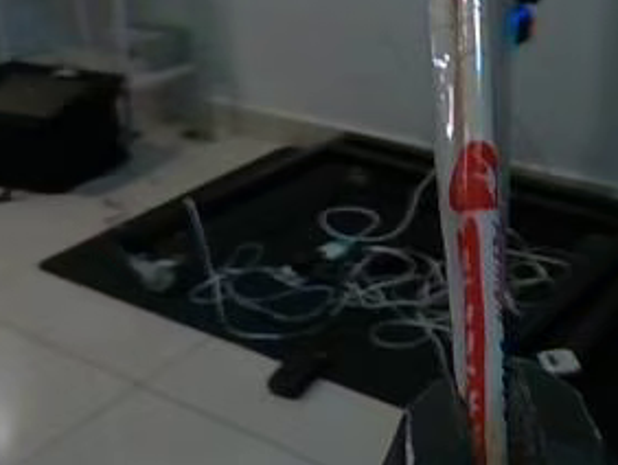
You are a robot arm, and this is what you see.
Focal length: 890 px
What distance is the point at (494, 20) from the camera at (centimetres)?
Maybe 12.1 centimetres.
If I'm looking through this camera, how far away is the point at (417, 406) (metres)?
It's 0.093 metres away.
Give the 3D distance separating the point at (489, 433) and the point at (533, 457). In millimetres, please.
8 millimetres
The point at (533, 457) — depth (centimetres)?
It's about 8.4 centimetres away.
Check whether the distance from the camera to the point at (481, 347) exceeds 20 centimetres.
No.
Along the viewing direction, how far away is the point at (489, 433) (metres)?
Roughly 0.091 metres.
